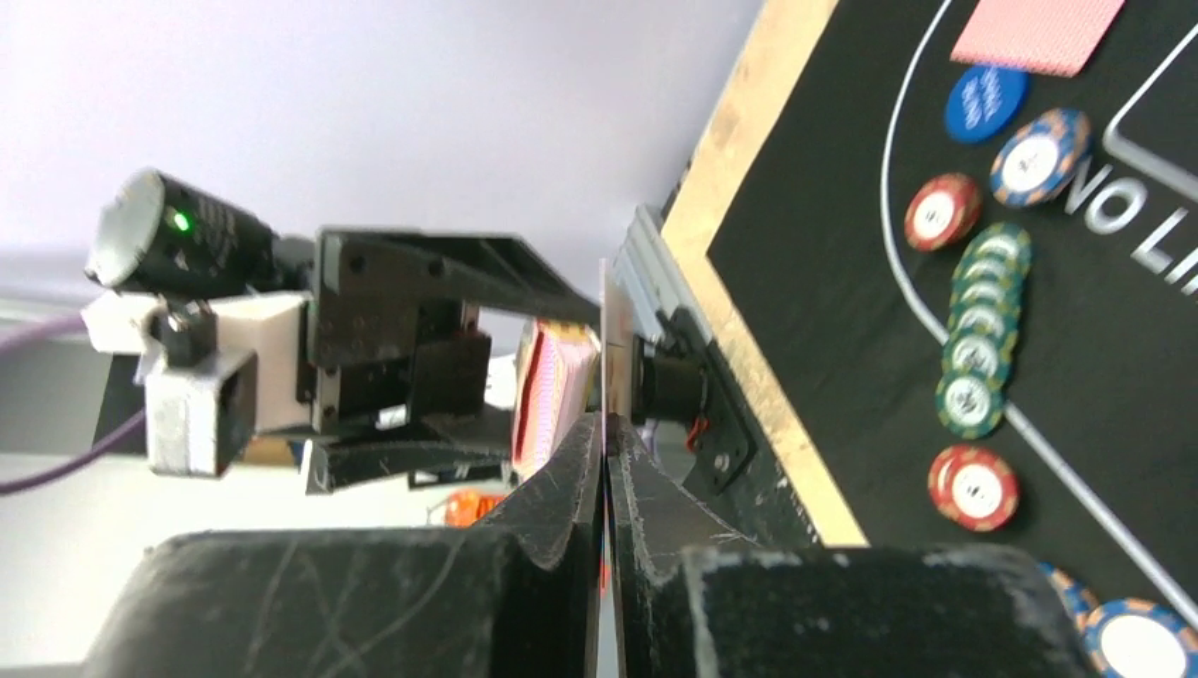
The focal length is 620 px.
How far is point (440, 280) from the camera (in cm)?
26.3
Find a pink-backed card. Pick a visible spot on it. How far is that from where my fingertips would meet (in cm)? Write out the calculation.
Where the fingertips would meet: at (602, 456), depth ≈ 14.8 cm
Pink-backed card: at (1037, 36), depth ≈ 33.3 cm
Forward = object depth − fingertip depth = 33.3 − 14.8 = 18.5 cm
Right of the fingertips ≈ 23.7 cm
Down from the fingertips ≈ -19.7 cm
Straight-line distance = √(forward² + right² + down²) = √(18.5² + 23.7² + (-19.7)²) = 35.9 cm
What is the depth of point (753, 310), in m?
0.549
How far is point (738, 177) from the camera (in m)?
0.595
